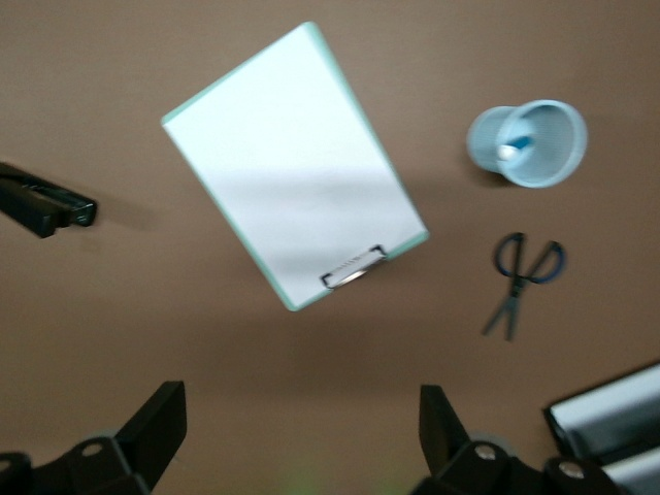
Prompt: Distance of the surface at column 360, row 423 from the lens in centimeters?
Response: 63.1

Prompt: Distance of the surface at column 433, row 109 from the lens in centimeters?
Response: 49.9

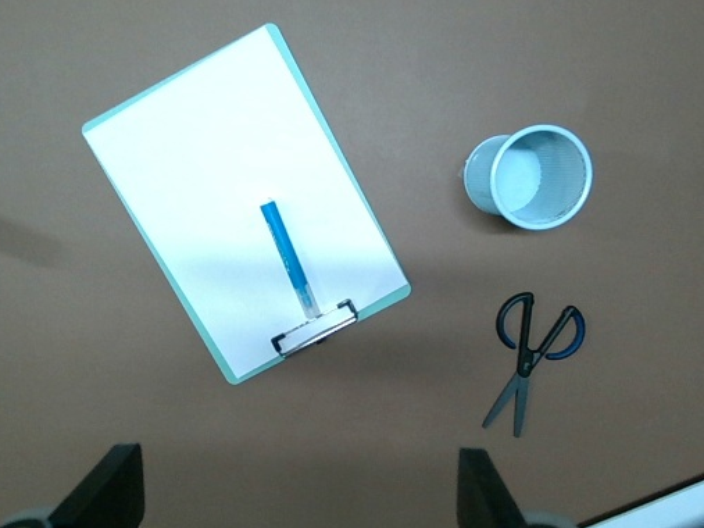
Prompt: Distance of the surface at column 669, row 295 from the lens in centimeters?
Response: 59.0

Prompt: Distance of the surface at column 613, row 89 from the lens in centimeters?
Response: 55.5

